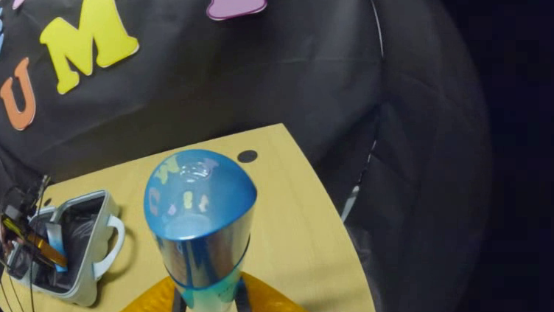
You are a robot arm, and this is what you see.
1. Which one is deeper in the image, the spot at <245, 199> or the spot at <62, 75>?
The spot at <62, 75>
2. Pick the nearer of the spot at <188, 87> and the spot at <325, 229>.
The spot at <325, 229>
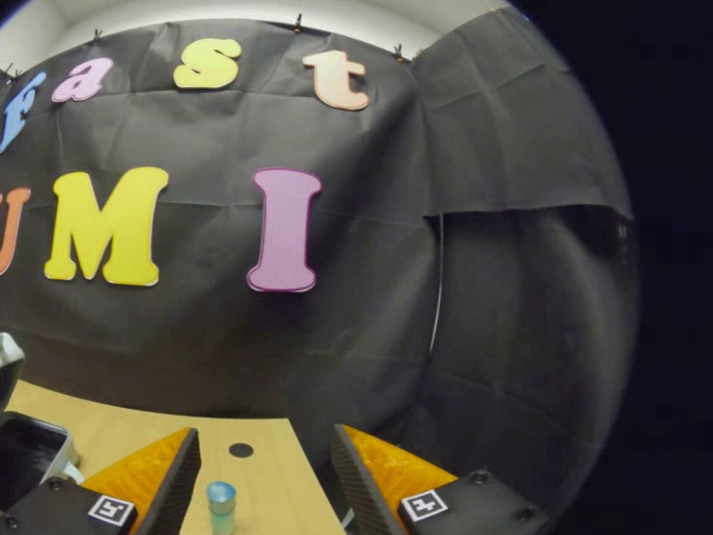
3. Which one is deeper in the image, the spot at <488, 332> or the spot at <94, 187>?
The spot at <488, 332>
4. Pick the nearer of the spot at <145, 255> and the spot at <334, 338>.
The spot at <145, 255>
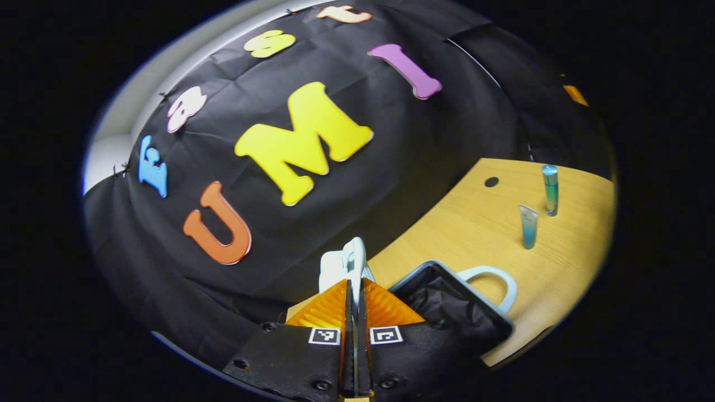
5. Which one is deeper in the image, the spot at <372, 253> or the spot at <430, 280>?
The spot at <372, 253>
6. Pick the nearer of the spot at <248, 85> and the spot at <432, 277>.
The spot at <432, 277>
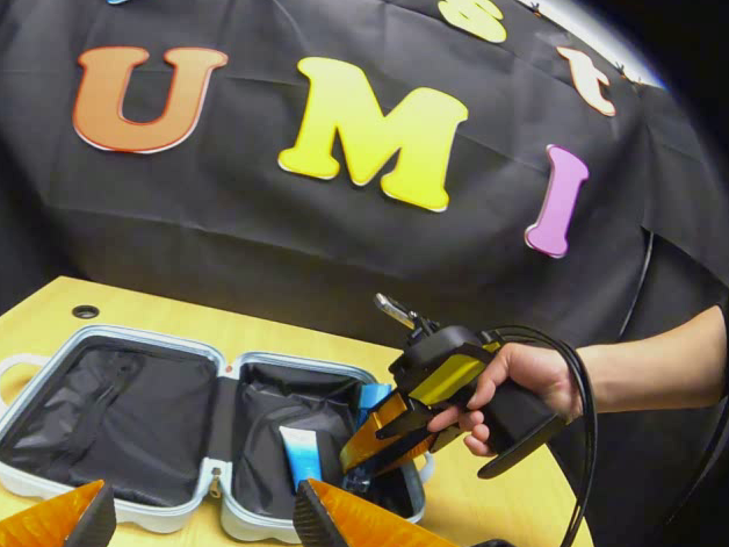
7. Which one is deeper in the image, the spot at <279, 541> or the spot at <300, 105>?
The spot at <300, 105>
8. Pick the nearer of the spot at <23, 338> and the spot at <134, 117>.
The spot at <23, 338>
